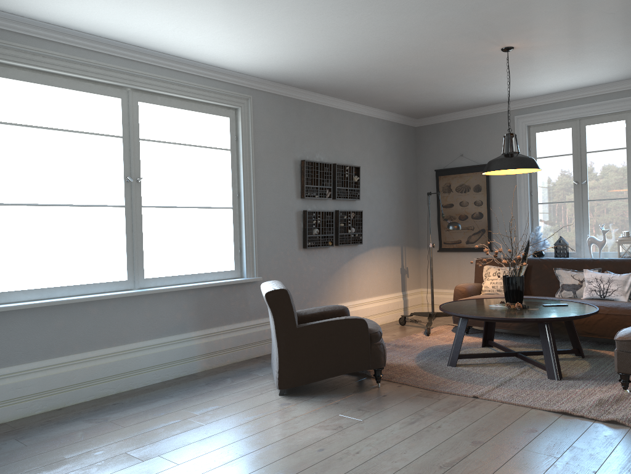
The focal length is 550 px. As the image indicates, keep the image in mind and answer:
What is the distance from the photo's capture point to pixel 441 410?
359cm

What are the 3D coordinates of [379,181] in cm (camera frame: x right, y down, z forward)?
(83, -67, 708)

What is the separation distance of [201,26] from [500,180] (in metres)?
4.44

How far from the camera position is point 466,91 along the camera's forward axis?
6187 millimetres

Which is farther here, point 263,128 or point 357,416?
point 263,128

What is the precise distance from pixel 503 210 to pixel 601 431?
416cm

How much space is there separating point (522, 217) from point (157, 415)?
499 cm

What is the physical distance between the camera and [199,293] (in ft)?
16.1

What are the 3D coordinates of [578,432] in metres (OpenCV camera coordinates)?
(1.50, 1.14, 3.12)

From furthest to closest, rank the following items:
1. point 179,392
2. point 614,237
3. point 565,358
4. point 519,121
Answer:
point 519,121, point 614,237, point 565,358, point 179,392

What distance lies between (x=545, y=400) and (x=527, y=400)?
12 centimetres

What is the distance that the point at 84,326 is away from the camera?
4102 mm

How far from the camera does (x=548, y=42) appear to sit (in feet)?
15.2

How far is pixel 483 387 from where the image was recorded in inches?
158

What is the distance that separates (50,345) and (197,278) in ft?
4.50

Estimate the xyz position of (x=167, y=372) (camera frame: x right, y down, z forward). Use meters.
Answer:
(-1.24, 1.16, 4.59)

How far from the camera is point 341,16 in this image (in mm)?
3941

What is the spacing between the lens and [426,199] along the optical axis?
7697 millimetres

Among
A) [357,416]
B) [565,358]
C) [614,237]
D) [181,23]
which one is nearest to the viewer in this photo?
[357,416]

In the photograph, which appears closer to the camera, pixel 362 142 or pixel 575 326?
pixel 575 326

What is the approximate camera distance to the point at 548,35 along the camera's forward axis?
14.7ft

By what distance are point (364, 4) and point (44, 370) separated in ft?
11.1

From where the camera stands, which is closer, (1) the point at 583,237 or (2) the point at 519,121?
(1) the point at 583,237
